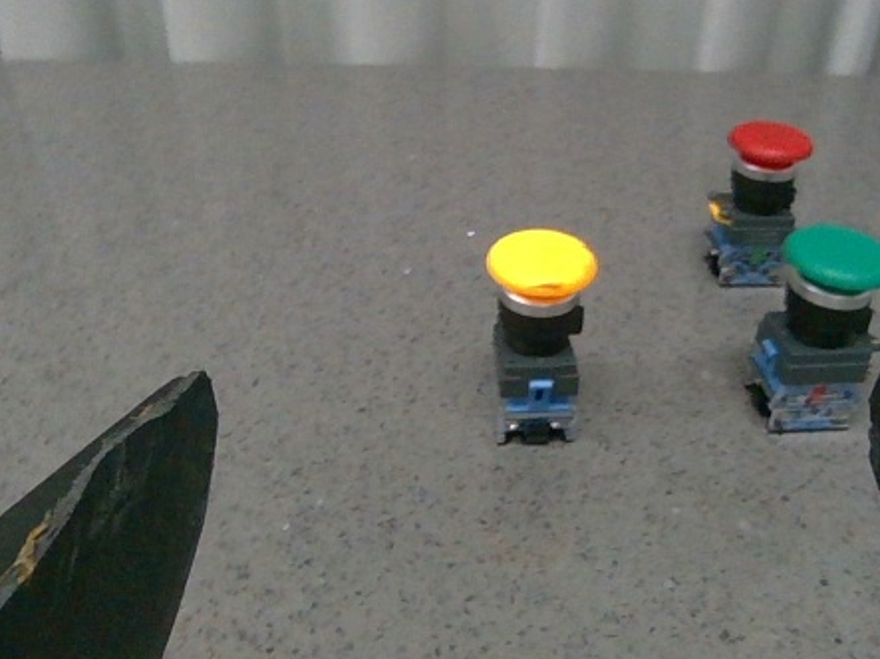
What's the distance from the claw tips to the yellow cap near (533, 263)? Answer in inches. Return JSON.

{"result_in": 6.8}

